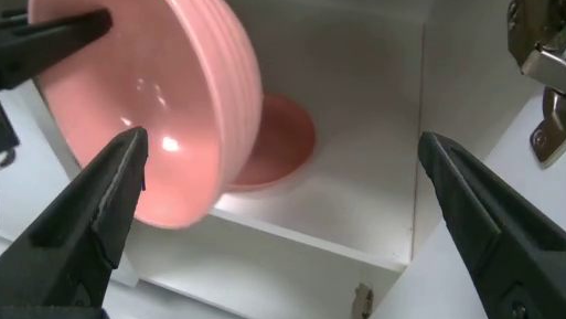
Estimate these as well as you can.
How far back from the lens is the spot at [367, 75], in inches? 23.8
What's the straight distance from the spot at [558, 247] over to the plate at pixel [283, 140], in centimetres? 37.1
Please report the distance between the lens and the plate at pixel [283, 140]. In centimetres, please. 44.7
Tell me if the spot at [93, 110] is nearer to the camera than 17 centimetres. no
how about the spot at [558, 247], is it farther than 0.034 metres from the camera yes
